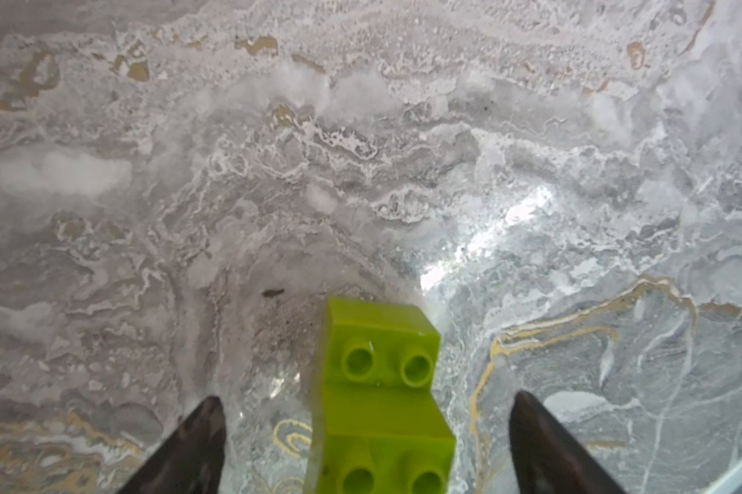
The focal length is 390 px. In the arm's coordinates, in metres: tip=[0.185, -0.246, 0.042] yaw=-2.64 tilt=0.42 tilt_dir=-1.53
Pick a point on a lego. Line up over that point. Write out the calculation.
Lego: at (383, 440)
Where the gripper would land: (370, 412)
Error right in the picture: about 0.002 m
Error up in the picture: about -0.003 m
Picture right, in the arm's axes = (cos(yaw), sin(yaw)) = (cos(-2.64), sin(-2.64)) = (-0.877, -0.481)
Picture up, in the arm's axes = (-sin(yaw), cos(yaw)) = (0.481, -0.877)
Move = error right * picture right + error up * picture up = 0.002 * (-0.877, -0.481) + (-0.003) * (0.481, -0.877) = (-0.003, 0.002) m
New position = tip + move = (0.185, -0.246) + (-0.003, 0.002) = (0.182, -0.244) m
Length of the move = sqrt((-0.003)^2 + 0.002^2) = 0.004 m
Lined up already (within 0.02 m)? 0.004 < 0.02, so yes
